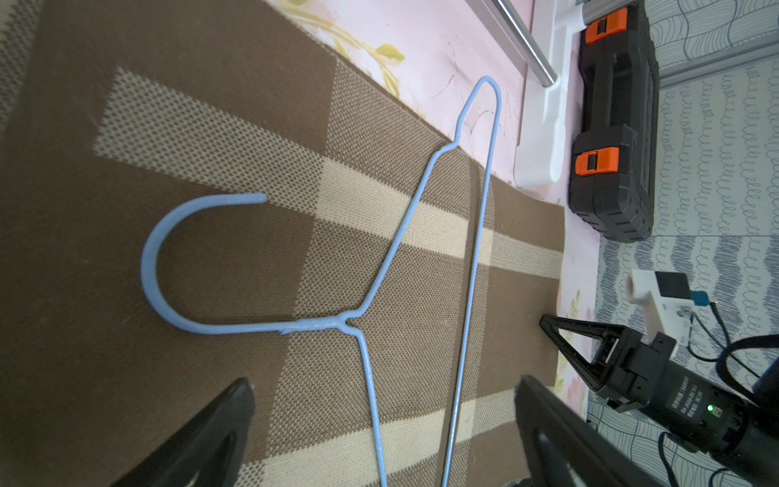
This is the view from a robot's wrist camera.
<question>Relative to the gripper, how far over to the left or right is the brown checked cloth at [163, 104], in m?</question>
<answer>0.087 metres to the left</answer>
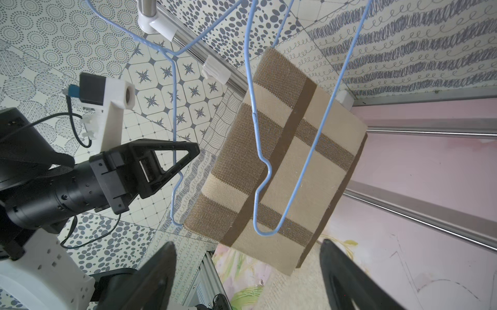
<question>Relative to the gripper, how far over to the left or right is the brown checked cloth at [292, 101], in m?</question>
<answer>0.071 metres to the right</answer>
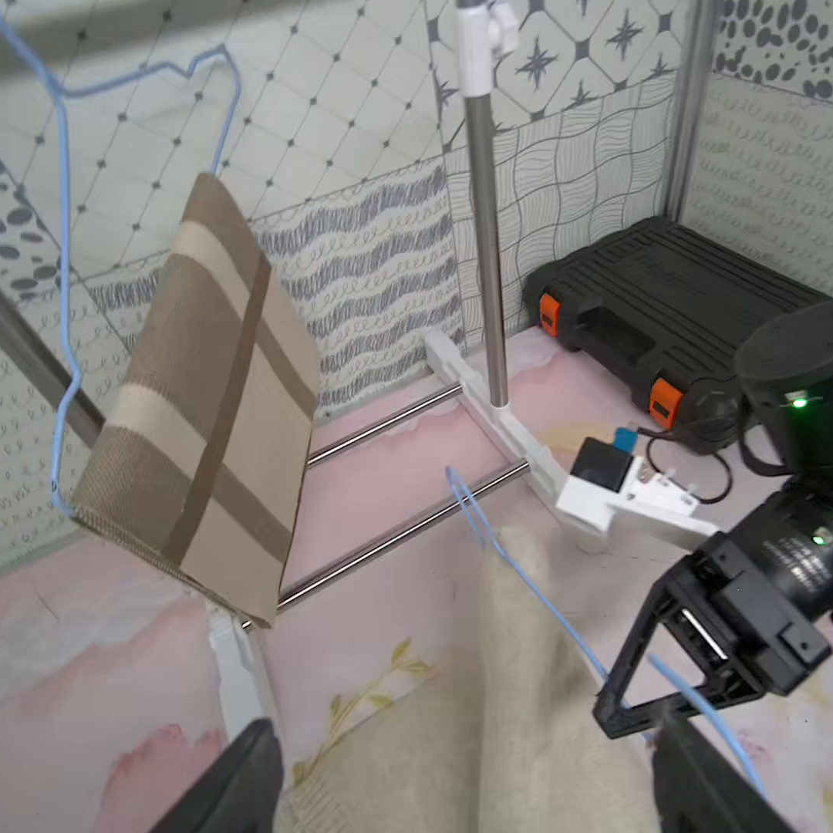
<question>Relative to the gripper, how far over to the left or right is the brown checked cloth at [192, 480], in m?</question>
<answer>0.197 metres to the left</answer>
